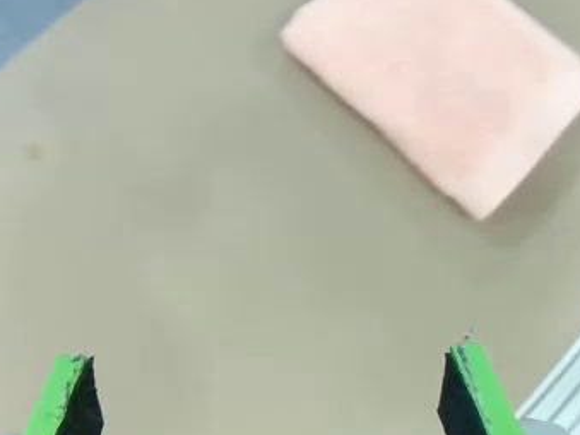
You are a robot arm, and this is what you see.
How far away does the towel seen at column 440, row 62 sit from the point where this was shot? 21.3in
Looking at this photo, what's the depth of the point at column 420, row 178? 22.6in
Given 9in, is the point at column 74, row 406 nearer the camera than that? yes
